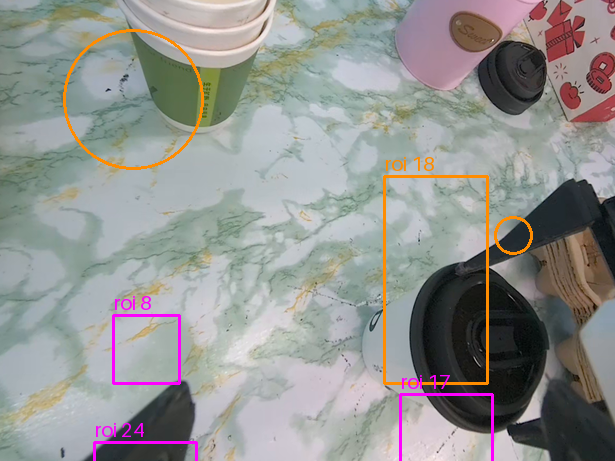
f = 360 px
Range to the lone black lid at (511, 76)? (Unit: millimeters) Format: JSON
{"answer_mm": 410}

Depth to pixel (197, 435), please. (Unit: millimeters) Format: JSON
{"answer_mm": 257}

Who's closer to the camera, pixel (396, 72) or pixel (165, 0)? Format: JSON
{"answer": "pixel (165, 0)"}

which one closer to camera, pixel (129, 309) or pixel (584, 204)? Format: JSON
{"answer": "pixel (584, 204)"}

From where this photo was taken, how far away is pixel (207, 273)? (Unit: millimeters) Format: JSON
{"answer_mm": 284}

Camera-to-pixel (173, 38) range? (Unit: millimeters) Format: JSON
{"answer_mm": 200}

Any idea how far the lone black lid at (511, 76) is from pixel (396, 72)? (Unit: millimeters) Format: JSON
{"answer_mm": 156}

